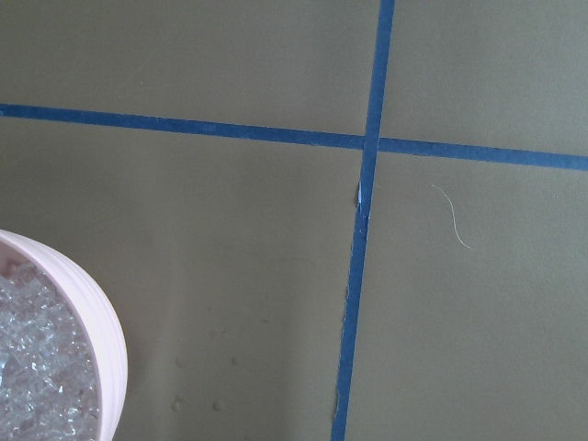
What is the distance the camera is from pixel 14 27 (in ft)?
1.09

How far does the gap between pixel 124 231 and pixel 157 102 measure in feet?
0.34

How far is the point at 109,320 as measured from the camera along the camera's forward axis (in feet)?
0.87

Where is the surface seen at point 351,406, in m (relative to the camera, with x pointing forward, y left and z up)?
(0.314, -0.042, -0.139)

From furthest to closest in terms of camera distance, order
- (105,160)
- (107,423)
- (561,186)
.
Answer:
(105,160) > (561,186) > (107,423)

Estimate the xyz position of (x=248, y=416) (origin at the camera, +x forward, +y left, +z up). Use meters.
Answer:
(0.320, 0.035, -0.149)

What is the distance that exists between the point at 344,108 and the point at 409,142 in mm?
53

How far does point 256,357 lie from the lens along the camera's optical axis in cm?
31.9

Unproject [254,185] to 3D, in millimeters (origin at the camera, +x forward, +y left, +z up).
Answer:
(319, 30, 26)

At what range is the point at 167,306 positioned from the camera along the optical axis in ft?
1.06

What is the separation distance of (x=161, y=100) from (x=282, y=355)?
213mm

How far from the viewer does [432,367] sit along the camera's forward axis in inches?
12.17

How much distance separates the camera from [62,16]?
330mm

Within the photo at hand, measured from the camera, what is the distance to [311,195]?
31.5 centimetres

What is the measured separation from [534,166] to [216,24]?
255 millimetres

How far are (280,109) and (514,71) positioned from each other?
0.17m

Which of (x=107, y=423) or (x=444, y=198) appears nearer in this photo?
(x=107, y=423)

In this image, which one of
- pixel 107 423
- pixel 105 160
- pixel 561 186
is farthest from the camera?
pixel 105 160

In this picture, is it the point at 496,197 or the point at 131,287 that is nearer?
the point at 496,197

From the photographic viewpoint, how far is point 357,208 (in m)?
0.31

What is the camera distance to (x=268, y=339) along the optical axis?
318 mm

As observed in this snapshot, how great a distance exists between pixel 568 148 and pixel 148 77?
0.31m

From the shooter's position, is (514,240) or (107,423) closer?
(107,423)
